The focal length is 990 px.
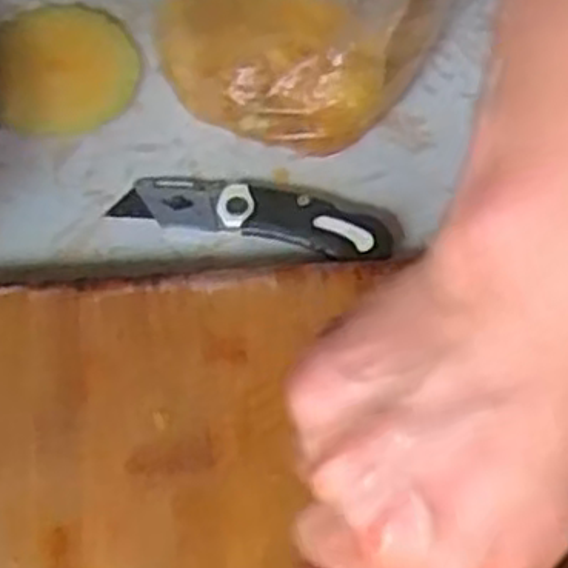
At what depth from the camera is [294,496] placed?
423mm

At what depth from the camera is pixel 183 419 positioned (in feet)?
1.424

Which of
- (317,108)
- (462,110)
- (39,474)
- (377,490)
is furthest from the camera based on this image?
(462,110)

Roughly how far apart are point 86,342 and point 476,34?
0.298 meters

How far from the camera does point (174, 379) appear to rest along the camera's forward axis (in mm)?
441

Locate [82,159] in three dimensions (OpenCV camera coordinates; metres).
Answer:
(-0.108, -0.067, 0.527)

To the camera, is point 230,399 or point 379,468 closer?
point 379,468

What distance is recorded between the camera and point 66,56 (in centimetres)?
55.5

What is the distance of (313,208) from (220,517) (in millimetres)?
167

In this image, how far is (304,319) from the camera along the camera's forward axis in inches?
18.14

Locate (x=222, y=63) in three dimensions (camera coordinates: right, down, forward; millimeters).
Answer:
(-31, -110, 501)

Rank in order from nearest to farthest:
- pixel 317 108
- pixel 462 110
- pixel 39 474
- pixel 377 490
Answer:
1. pixel 377 490
2. pixel 39 474
3. pixel 317 108
4. pixel 462 110

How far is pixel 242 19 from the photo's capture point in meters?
0.484

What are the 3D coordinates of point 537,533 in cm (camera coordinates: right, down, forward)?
(6.4, 6.3, 25.3)

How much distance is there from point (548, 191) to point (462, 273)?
29 mm

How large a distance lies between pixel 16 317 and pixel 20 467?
0.071 m

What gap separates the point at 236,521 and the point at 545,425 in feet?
0.644

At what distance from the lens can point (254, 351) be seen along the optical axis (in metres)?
0.450

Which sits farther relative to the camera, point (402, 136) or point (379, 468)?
point (402, 136)

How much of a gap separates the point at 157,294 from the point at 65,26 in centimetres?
19.5

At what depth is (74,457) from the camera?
16.71 inches

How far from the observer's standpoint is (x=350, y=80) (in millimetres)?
500
